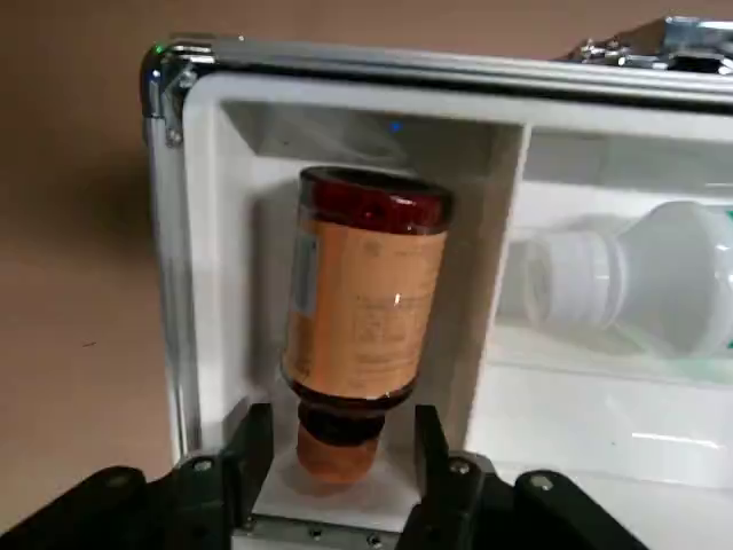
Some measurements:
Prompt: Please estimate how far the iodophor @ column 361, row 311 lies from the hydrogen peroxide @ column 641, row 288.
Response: 2.9 inches.

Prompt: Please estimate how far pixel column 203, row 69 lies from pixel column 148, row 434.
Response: 10.3 inches.

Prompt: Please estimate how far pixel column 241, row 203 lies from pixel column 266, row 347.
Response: 2.4 inches.

